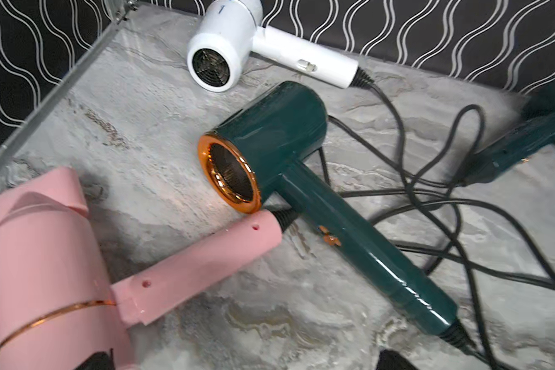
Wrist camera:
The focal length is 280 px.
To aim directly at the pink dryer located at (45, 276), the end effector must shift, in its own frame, down.
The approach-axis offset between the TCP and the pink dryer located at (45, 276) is 7 centimeters.
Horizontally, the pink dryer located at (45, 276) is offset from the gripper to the left.
